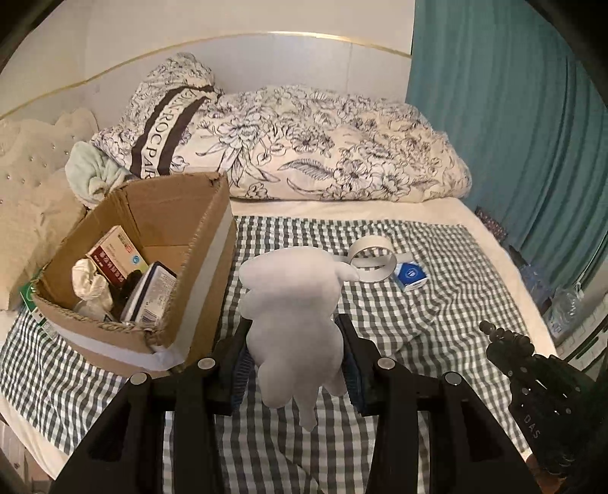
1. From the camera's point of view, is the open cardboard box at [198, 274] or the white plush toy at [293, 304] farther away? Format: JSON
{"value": "open cardboard box"}
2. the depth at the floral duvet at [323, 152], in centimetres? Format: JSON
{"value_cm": 53.1}
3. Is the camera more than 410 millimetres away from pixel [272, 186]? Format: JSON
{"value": true}
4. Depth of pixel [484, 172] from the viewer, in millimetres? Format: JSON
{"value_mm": 1217}
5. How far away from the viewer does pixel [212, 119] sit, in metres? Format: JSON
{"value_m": 0.480}
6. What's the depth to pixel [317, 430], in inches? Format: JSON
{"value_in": 8.3}
